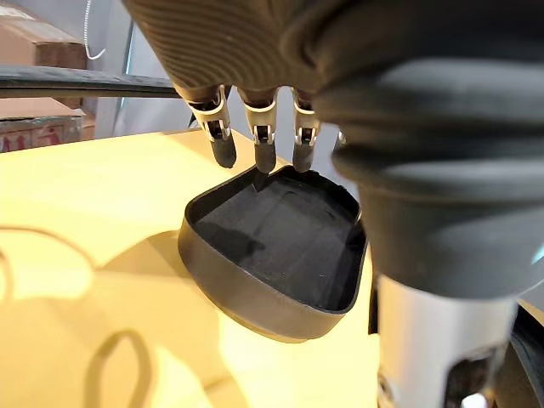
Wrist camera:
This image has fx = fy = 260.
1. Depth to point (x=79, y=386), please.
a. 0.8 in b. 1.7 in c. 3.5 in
c. 3.5 in
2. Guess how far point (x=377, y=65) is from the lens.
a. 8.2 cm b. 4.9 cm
b. 4.9 cm
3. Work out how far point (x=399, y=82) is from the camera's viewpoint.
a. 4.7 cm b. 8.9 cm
a. 4.7 cm
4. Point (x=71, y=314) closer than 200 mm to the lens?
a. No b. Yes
b. Yes
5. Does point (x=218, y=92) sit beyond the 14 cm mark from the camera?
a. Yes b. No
b. No
